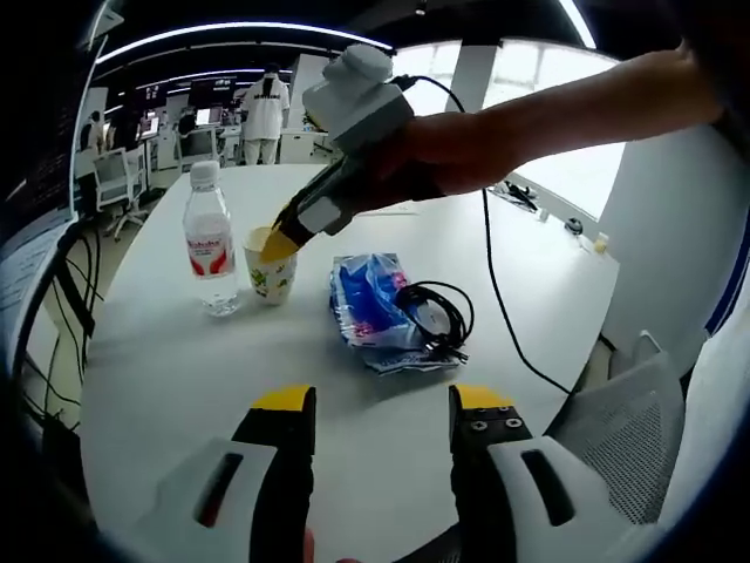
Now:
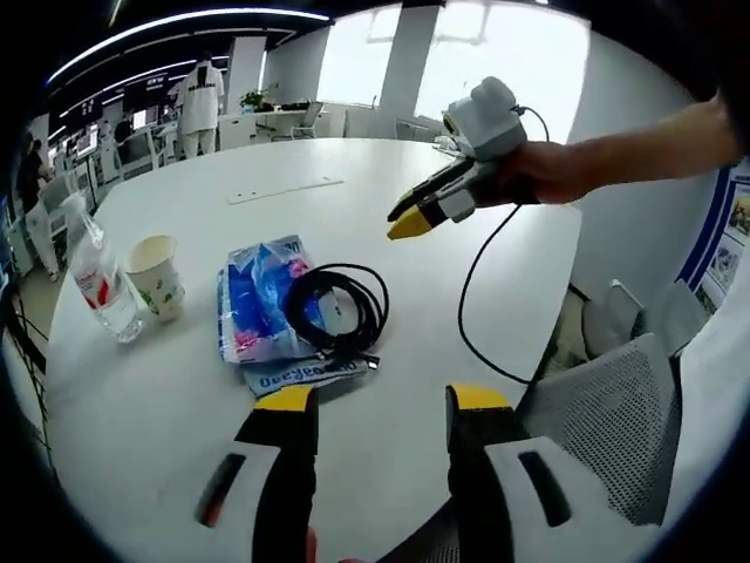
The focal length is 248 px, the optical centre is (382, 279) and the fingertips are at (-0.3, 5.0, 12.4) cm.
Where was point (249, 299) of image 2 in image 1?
[361, 298]
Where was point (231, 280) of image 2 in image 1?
[343, 280]
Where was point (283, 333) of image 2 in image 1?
[404, 325]
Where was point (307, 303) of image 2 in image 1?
[410, 308]
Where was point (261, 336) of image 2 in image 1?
[380, 326]
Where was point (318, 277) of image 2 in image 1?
[417, 290]
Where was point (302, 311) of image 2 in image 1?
[409, 313]
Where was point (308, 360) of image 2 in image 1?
[413, 351]
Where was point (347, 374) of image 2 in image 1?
[444, 365]
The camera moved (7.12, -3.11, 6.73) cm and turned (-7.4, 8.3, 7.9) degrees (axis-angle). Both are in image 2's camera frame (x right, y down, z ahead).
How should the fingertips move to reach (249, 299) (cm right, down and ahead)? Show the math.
Same point in image 1: (361, 298)
Lens distortion: too large to triangulate
Depth by eye ≈ 23.0 cm
Right of the camera ≈ -13.9 cm
Down from the camera ≈ 2.1 cm
Offset = (right, down, depth) - fingertips = (-13.9, 2.1, 23.0) - (-0.3, 5.0, 12.4) = (-13.6, -2.9, 10.6) cm
Would closing now pinch that exact spot? no
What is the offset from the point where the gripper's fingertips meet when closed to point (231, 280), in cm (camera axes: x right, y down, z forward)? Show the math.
Same point in image 1: (343, 280)
Lens distortion: too large to triangulate
Depth by eye ≈ 24.0 cm
Right of the camera ≈ -16.9 cm
Down from the camera ≈ 0.1 cm
Offset = (right, down, depth) - fingertips = (-16.9, 0.1, 24.0) - (-0.3, 5.0, 12.4) = (-16.6, -4.9, 11.6) cm
Would closing now pinch that exact spot? no
